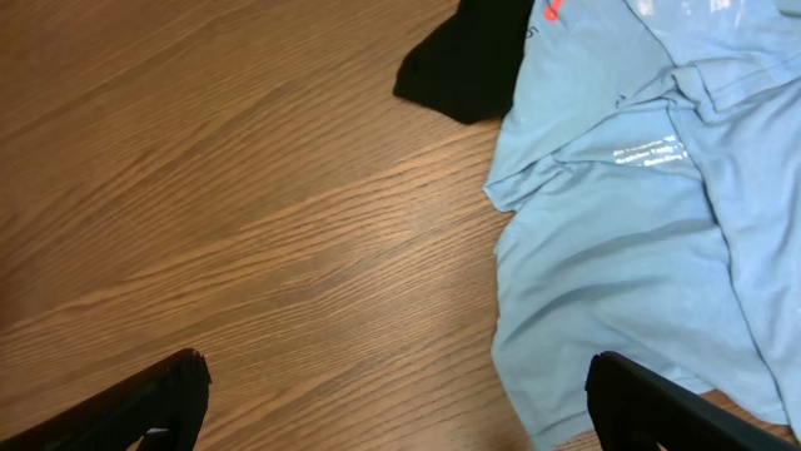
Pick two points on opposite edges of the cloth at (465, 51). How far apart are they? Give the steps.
True size ≈ 8.9 cm
Endpoints: (424, 40), (518, 67)
Size in pixels = √((518 − 424)² + (67 − 40)²) = 98 px
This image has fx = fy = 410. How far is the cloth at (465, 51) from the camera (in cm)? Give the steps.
Depth = focal length × true size / size in pixels = 410 × 8.9 / 98 = 37.2 cm
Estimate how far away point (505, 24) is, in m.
0.357
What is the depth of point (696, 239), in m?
0.325
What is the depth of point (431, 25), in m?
0.386
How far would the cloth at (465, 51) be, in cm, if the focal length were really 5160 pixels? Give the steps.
Depth = focal length × true size / size in pixels = 5160 × 8.9 / 98 = 468.6 cm
